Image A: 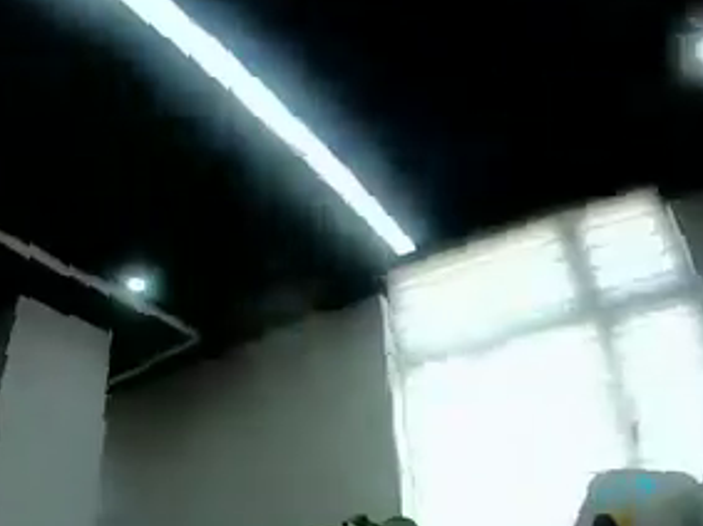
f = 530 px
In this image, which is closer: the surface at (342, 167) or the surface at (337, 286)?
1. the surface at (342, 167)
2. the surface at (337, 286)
1. the surface at (342, 167)
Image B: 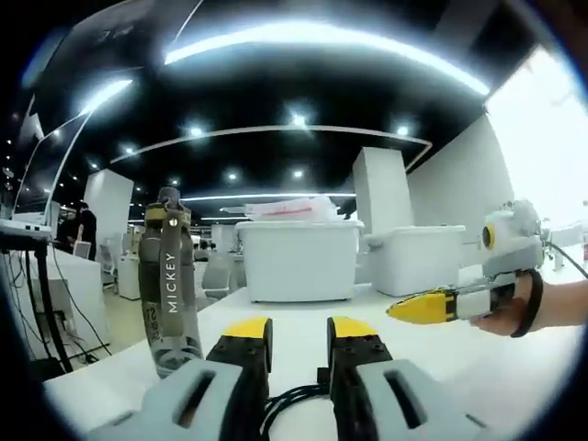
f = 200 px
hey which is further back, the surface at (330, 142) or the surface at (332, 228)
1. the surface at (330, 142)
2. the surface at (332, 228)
1. the surface at (330, 142)
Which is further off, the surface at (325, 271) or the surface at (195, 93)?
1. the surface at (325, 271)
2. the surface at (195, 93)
2. the surface at (195, 93)
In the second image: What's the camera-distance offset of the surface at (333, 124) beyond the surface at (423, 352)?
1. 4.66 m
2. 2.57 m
2. 2.57 m
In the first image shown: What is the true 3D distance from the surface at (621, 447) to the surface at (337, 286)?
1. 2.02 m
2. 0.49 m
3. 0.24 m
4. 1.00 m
1. 2.02 m
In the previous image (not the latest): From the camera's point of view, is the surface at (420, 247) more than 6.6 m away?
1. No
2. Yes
1. No
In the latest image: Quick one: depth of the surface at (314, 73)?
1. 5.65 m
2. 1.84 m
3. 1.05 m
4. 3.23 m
2. 1.84 m
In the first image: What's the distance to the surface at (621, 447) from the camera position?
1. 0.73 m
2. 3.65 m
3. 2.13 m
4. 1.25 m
3. 2.13 m
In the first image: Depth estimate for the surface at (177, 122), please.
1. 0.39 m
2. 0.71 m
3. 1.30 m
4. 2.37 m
4. 2.37 m
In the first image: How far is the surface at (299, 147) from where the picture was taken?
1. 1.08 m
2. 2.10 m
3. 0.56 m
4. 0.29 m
2. 2.10 m
